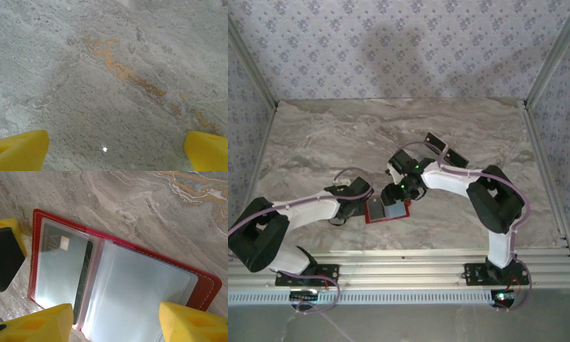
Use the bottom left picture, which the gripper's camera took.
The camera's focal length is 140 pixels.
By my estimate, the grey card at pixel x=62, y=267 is 0.133 m from the camera.
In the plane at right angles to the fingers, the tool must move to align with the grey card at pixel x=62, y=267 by 0.051 m left and 0.006 m up.
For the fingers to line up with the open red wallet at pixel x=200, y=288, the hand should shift 0.054 m right.
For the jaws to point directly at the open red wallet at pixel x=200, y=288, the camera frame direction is up.
